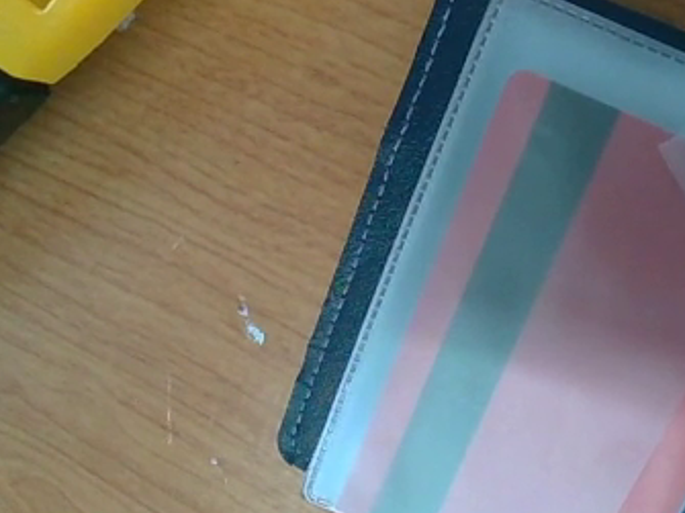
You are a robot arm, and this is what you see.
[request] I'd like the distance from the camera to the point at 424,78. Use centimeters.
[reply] I'd say 14.2 cm.
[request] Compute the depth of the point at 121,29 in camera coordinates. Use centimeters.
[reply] The point at 121,29 sits about 18.2 cm away.
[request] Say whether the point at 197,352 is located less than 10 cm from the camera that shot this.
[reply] no
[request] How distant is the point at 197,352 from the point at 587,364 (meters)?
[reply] Looks like 0.093 m.
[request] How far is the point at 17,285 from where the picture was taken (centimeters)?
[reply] Estimated at 20.9 cm.
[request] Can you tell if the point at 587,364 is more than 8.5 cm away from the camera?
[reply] yes
